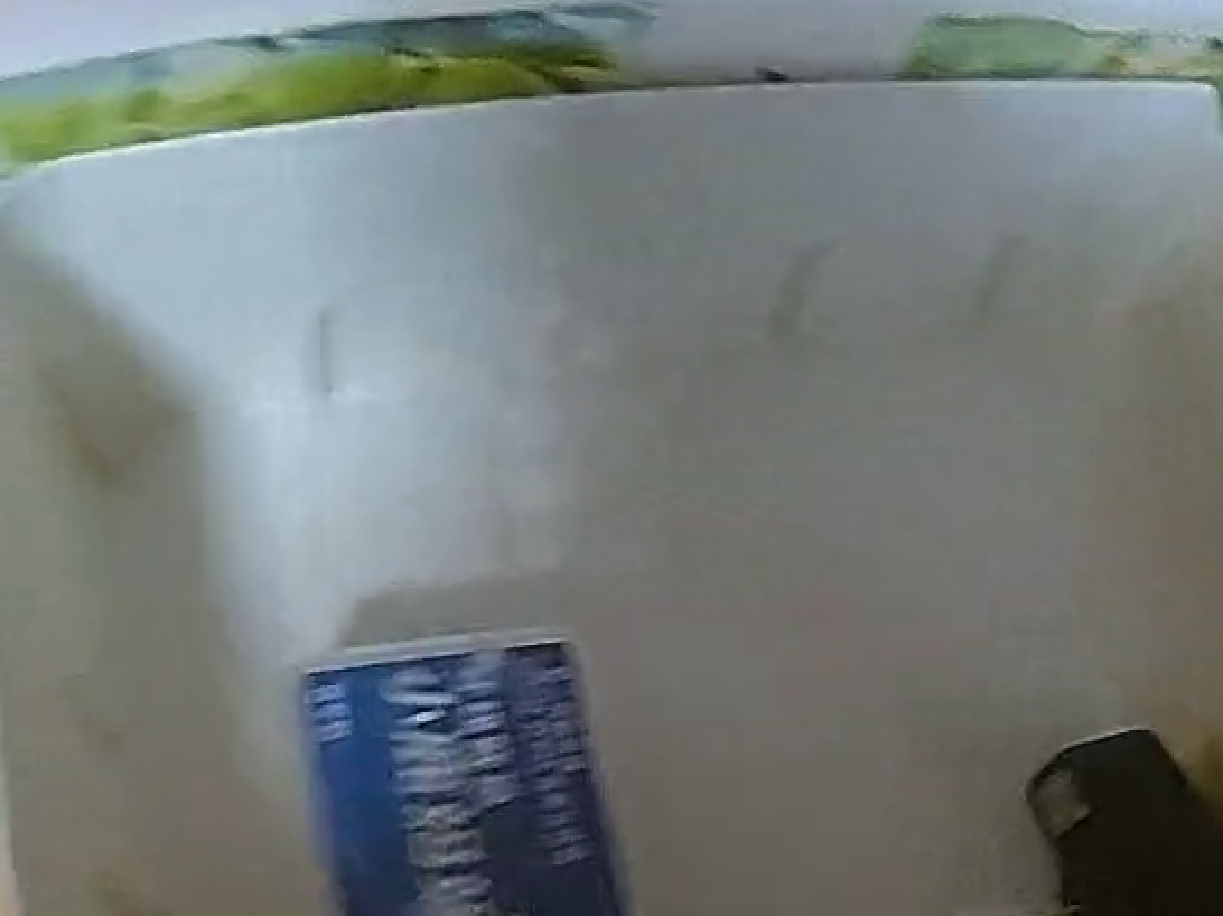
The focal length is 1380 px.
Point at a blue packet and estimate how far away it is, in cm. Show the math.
Position in the image: (460, 789)
Endpoints: (335, 886), (608, 825)
Apparent size = sqrt((608 - 335)^2 + (886 - 825)^2) = 280 px
Actual size ≈ 5.1 cm
Distance from the camera = focal length * actual size / apparent size = 1380 * 5.1 / 280 = 25.1 cm
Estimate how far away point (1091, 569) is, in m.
0.343
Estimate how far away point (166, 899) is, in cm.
25.2
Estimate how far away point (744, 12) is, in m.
0.261
